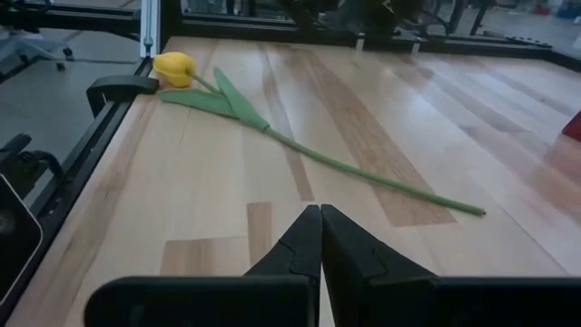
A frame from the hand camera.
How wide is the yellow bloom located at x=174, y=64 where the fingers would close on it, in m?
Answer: approximately 0.040 m
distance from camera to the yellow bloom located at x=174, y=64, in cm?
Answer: approximately 29.1 cm
